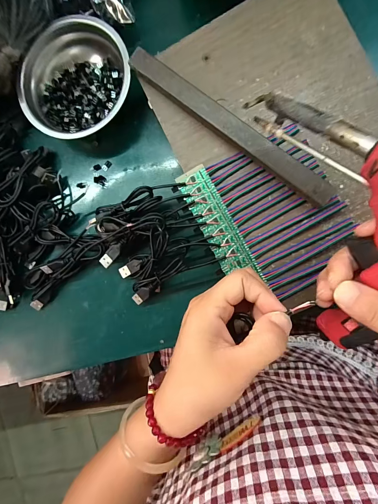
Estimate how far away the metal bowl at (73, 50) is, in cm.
30.2
